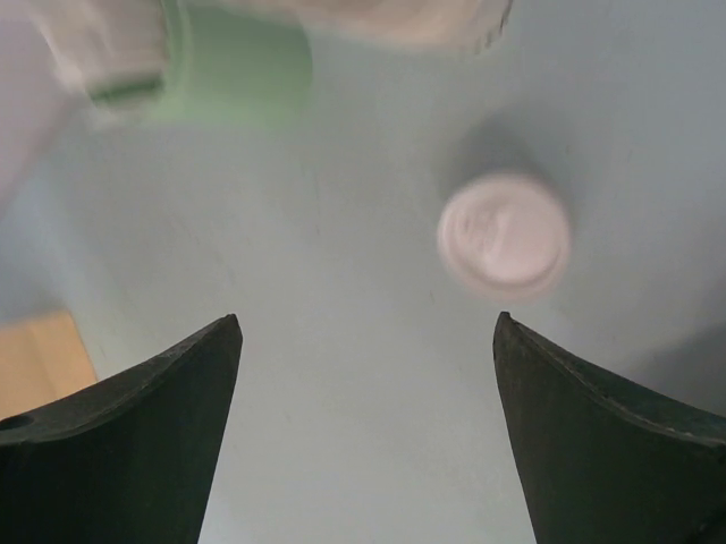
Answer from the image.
Q1. In this picture, how far from the camera is point (413, 366)? [inches]
A1. 18 inches.

Q2. Range to point (639, 280)? [inches]
A2. 13 inches.

Q3. What's the range from the camera to point (556, 363)? [inches]
A3. 4 inches.

Q4. distance camera point (48, 219)
[inches]
A4. 26 inches.

Q5. distance from camera to point (38, 68)? [inches]
A5. 21 inches.

Q6. Nearer to camera: point (548, 313), or point (35, 342)?
A6. Point (548, 313).

